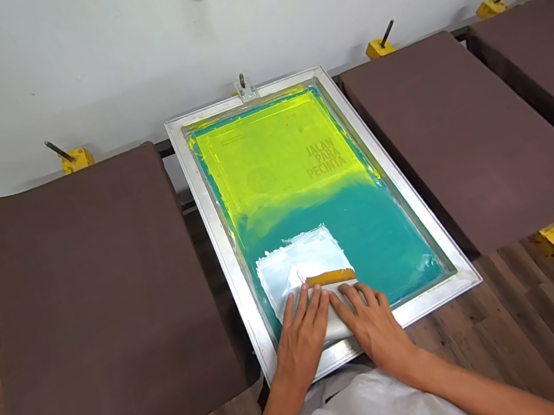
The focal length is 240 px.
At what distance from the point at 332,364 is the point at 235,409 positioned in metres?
0.999

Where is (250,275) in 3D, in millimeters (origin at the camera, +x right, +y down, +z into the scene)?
(-56, 146, 512)

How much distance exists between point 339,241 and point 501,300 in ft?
4.512

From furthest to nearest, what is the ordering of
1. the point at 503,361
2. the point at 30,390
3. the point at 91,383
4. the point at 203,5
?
the point at 503,361
the point at 203,5
the point at 91,383
the point at 30,390

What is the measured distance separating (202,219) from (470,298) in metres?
1.513

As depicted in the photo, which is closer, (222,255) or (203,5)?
(222,255)

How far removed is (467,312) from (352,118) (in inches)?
52.02

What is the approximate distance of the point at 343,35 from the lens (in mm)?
862

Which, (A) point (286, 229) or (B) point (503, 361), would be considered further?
(B) point (503, 361)

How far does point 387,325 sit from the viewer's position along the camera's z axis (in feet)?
1.248

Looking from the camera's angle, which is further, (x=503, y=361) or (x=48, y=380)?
(x=503, y=361)

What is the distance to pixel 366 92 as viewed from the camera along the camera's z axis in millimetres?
879

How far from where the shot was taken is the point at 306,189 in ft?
1.909

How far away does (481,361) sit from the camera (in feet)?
3.954

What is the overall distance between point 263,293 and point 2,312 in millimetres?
541

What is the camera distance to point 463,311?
1.282 metres

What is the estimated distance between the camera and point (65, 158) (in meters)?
0.624

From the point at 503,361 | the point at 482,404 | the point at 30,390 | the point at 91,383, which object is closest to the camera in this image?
the point at 482,404

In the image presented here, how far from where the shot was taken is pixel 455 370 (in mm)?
325

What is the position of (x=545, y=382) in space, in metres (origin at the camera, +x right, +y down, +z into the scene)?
(1.321, 0.862, 1.177)

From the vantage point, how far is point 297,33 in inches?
31.52

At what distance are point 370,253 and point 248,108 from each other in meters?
0.492

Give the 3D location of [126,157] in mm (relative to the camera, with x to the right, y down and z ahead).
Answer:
(-388, -129, 620)
